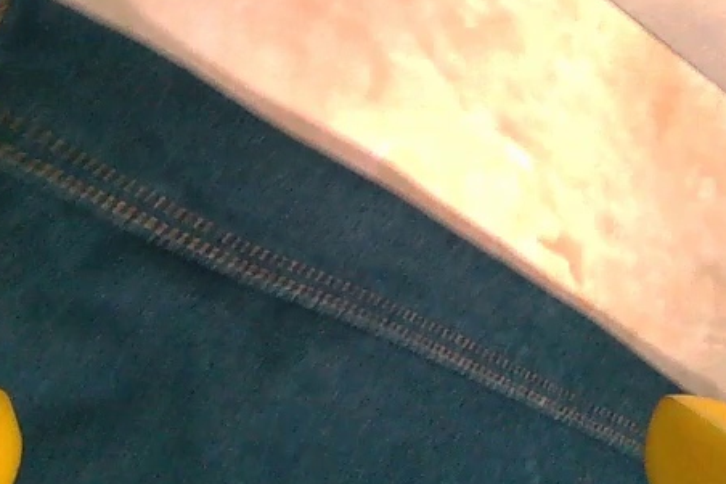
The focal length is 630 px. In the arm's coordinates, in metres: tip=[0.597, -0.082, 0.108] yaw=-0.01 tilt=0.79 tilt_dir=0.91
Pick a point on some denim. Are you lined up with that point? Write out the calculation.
Denim: pixel (264, 372)
Going straight down, the gripper lands at: (166, 364)
Offset right in the picture ≈ 0.028 m
Offset up in the picture ≈ -0.004 m
Picture right, in the arm's axes = (cos(yaw), sin(yaw)) = (cos(-0.01), sin(-0.01)) = (1.000, -0.010)
Picture up, in the arm's axes = (-sin(yaw), cos(yaw)) = (0.010, 1.000)
Move = offset right × picture right + offset up × picture up = 0.028 × (1.000, -0.010) + (-0.004) × (0.010, 1.000) = (0.028, -0.004) m
New position = tip + move = (0.597, -0.082) + (0.028, -0.004) = (0.625, -0.086) m
Length of the move = √(0.028² + (-0.004)²) = 0.028 m
Lined up (within 0.02 m)? 0.028 ≥ 0.02, so no
